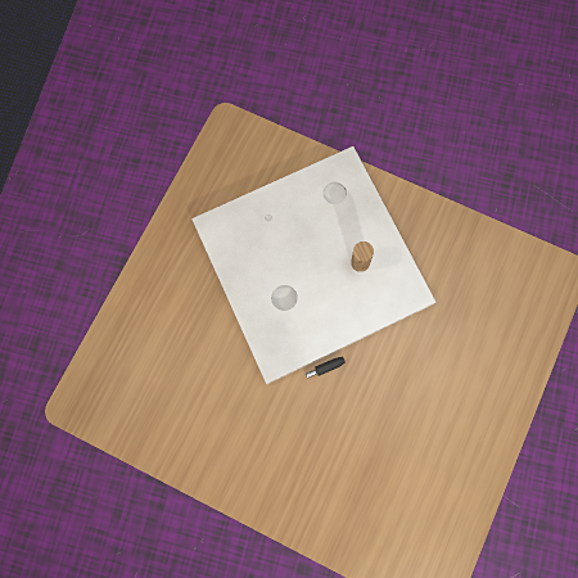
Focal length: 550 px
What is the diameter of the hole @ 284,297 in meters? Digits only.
0.026
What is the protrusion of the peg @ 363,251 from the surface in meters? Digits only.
0.041
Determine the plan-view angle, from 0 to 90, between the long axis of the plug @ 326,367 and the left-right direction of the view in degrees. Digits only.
22
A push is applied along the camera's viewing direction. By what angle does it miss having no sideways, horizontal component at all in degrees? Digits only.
12
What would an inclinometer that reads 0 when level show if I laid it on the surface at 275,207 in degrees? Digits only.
1
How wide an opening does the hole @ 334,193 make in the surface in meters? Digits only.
0.024
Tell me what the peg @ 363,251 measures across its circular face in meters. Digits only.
0.019
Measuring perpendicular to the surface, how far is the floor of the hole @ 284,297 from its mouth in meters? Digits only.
0.011
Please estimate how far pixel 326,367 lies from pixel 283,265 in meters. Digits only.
0.110
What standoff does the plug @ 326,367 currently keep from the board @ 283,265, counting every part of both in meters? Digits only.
0.005
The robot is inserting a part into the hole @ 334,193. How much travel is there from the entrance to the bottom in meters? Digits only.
0.006
